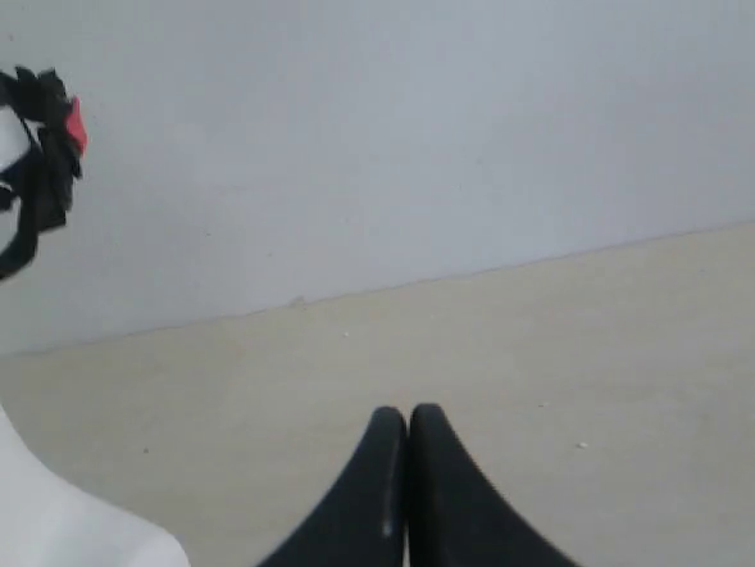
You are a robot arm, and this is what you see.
Camera view: the chin strap located at <41, 176> left or right of the gripper?
left
Depth to the chin strap located at <41, 176>, please. (in cm)
approximately 27.4 cm
